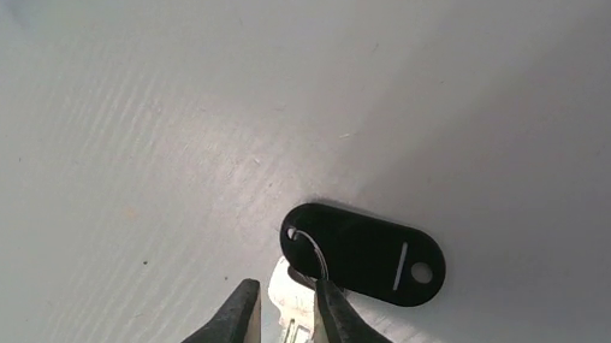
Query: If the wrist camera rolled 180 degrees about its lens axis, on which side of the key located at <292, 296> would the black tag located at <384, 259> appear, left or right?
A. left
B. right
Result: A.
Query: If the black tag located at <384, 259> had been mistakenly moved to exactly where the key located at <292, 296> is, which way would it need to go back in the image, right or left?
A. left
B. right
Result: B.
